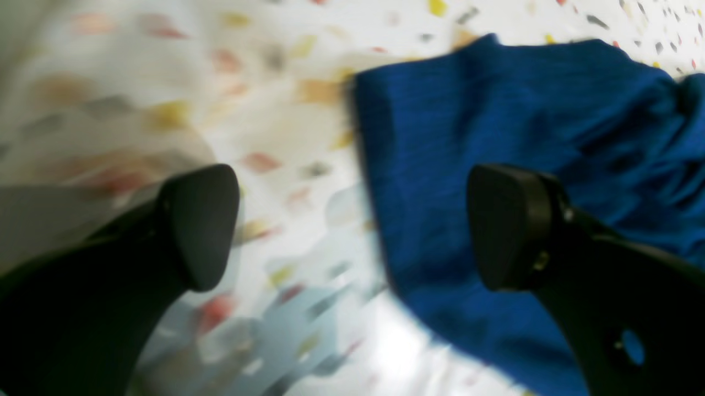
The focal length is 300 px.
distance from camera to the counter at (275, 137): 0.138m
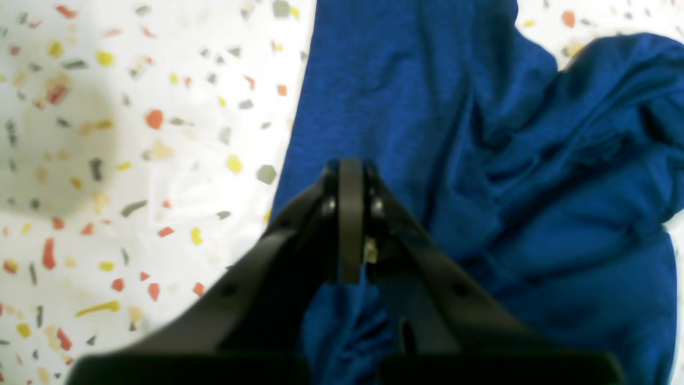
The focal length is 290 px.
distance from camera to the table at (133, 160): 0.190m
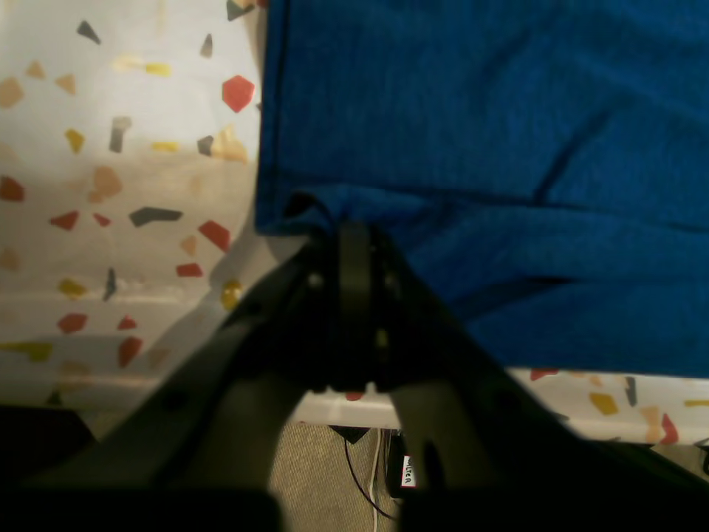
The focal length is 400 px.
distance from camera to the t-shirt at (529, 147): 0.187m
